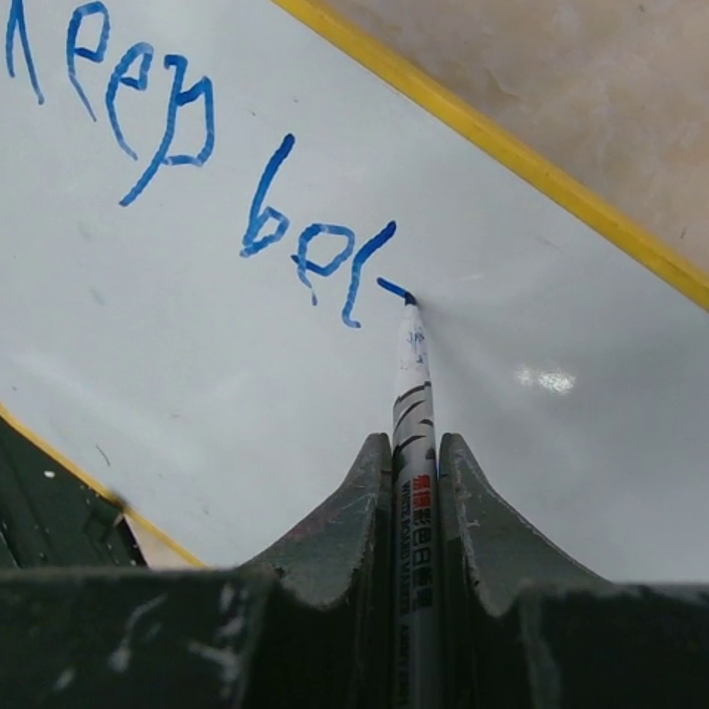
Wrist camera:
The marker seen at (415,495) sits 4.6 cm from the gripper's fingertips.
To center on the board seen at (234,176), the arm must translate left.
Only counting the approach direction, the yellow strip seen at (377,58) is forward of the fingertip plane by 7.7 cm.
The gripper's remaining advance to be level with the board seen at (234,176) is 8.7 cm.
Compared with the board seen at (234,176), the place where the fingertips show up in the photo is lower.
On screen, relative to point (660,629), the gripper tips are higher.
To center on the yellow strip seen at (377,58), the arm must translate left.
